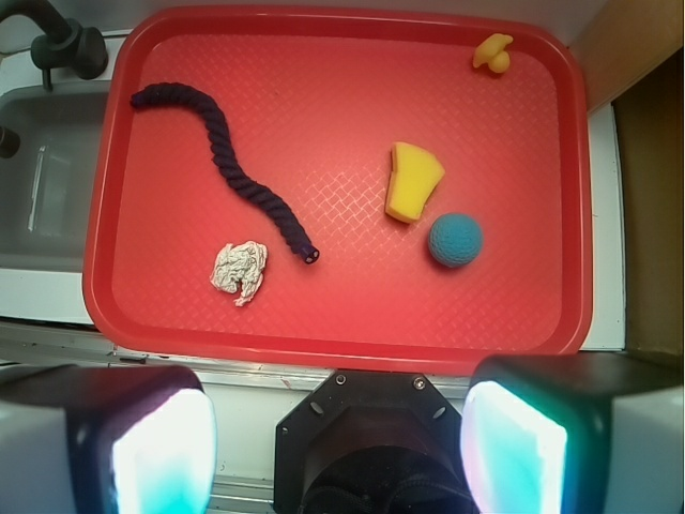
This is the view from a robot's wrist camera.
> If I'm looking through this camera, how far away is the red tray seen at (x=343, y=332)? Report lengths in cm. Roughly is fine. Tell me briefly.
About 30 centimeters from the camera.
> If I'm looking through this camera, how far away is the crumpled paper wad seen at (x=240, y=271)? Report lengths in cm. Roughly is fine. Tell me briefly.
About 29 centimeters from the camera.
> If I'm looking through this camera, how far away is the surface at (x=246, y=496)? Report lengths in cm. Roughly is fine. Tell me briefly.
About 29 centimeters from the camera.
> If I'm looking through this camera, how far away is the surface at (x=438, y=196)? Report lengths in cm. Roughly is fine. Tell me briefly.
About 31 centimeters from the camera.
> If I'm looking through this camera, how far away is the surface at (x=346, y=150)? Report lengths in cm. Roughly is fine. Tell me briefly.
About 31 centimeters from the camera.
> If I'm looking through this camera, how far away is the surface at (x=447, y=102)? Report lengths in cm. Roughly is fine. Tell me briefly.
About 32 centimeters from the camera.
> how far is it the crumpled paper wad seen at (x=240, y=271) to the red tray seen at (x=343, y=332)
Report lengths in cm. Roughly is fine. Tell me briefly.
Close to 10 centimeters.
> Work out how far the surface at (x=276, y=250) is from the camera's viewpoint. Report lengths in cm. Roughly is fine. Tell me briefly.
Looks like 30 centimeters.
